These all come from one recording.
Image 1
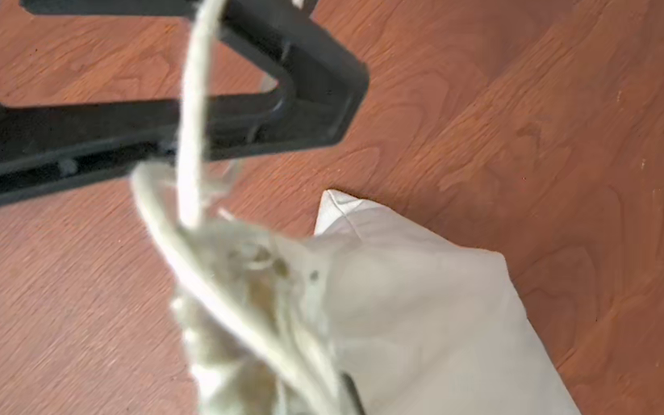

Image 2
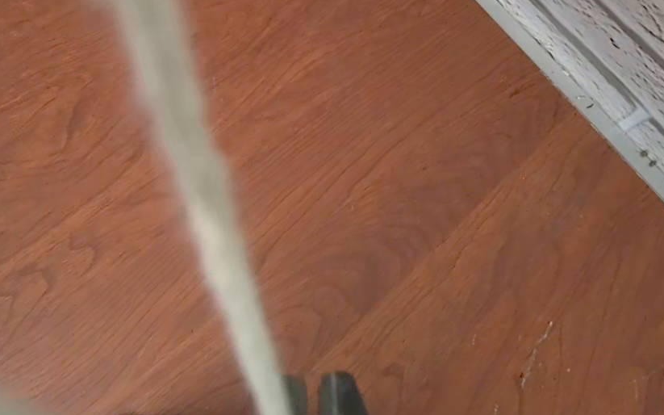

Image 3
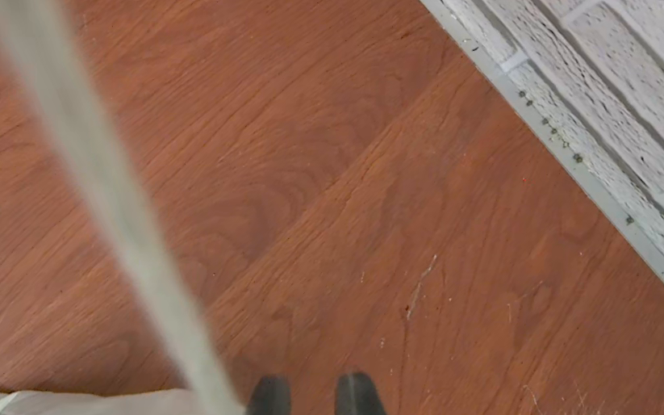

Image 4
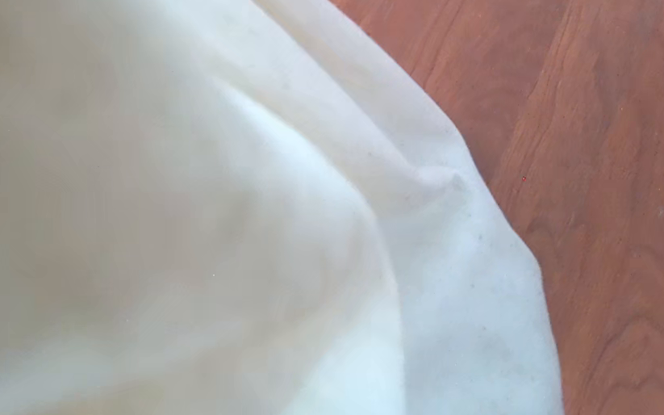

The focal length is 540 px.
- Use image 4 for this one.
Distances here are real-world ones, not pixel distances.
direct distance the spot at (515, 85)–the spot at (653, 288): 0.16 m
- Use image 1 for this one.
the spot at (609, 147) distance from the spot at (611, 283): 0.08 m
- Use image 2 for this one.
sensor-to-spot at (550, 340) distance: 0.44 m
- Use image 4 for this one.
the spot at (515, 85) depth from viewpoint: 0.41 m
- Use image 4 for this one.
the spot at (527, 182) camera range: 0.39 m
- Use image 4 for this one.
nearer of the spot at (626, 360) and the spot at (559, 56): the spot at (626, 360)
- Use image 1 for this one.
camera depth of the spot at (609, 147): 0.37 m
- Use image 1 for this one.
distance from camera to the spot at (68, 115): 0.09 m
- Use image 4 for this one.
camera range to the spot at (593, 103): 0.40 m
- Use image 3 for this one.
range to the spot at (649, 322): 0.51 m
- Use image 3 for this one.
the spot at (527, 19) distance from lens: 0.49 m
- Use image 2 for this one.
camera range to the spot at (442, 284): 0.44 m
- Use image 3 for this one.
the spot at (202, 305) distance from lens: 0.38 m
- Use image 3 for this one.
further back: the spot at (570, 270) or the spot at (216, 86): the spot at (570, 270)
